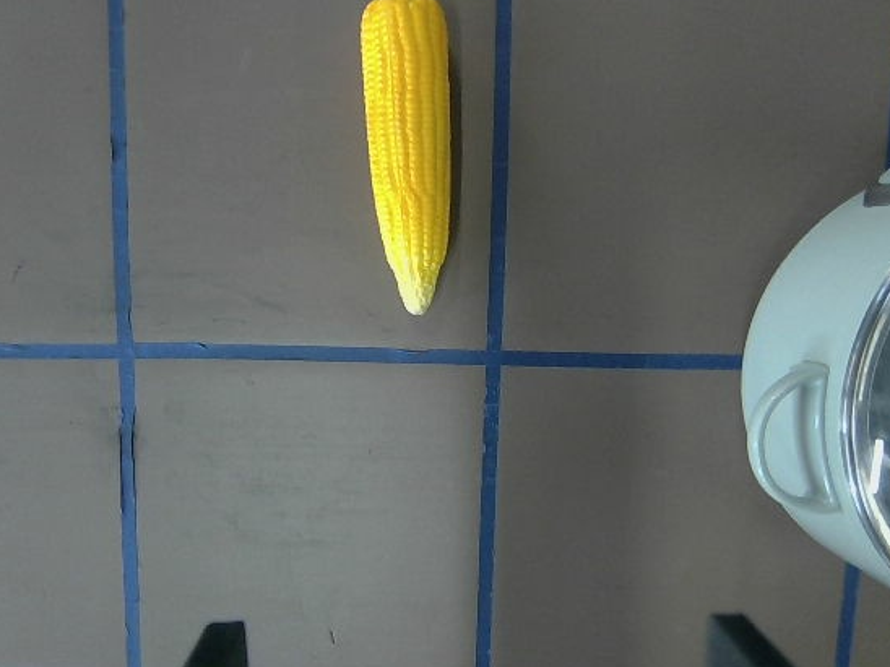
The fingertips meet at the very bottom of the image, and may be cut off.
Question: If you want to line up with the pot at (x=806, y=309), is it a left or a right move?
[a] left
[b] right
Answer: b

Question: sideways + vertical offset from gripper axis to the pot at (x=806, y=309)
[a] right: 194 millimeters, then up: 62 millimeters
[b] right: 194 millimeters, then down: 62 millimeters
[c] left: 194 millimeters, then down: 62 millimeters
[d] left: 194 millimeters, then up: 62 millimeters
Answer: a

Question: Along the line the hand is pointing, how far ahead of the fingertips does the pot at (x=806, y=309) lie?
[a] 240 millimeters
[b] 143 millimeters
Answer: a

